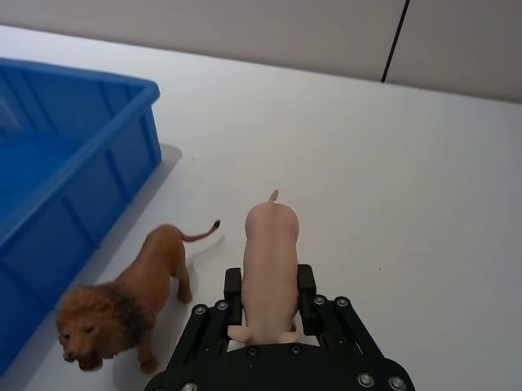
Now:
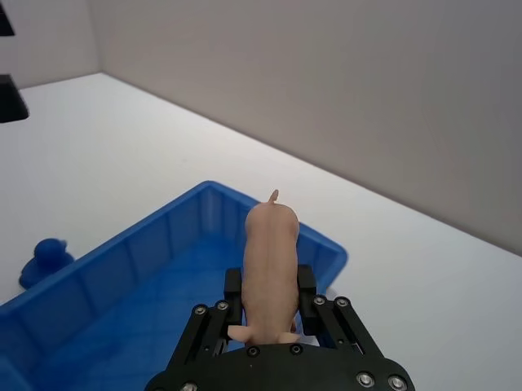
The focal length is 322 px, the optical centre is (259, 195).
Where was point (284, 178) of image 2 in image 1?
[114, 66]
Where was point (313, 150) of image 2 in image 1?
[143, 29]
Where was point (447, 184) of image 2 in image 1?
[280, 23]
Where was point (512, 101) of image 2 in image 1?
out of view
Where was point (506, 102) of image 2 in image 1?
out of view
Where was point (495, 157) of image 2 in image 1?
out of view
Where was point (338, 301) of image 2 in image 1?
on the gripper
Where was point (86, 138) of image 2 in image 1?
out of view
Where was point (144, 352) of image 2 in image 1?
out of view
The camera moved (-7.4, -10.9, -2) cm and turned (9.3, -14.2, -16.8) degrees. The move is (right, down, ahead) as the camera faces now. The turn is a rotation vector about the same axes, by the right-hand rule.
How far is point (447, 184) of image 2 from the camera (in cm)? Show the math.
Same point in image 1: (280, 23)
Lens distortion: small
Without the rotation = (280, 23) rotated by (-9.3, 14.2, 16.8) degrees = (400, 101)
Parallax in y = 101 - 184 = -83 px
Pixels from centre = 101 - 195 = -94 px
Depth = (focal length * move down - pixels from centre * move ahead) / parallax = (322 * (-10.9) - (-94) * (-2)) / (-83) = (-3509.8 - 188) / (-83) = -3697.8 / (-83) = 44.6 cm
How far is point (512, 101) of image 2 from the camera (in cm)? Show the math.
Same point in image 1: out of view, so can't triangulate
Depth: about 35.5 cm
